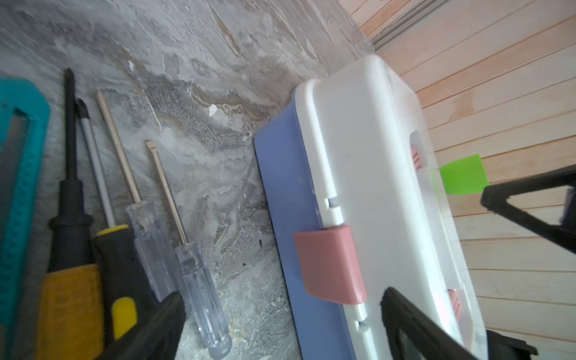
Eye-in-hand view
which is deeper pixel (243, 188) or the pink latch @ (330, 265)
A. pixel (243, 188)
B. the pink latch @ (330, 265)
A
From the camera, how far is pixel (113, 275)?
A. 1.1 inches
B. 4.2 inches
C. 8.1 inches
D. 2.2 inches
B
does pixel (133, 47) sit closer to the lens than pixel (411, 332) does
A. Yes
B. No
B
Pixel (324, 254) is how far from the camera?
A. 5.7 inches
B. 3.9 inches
A
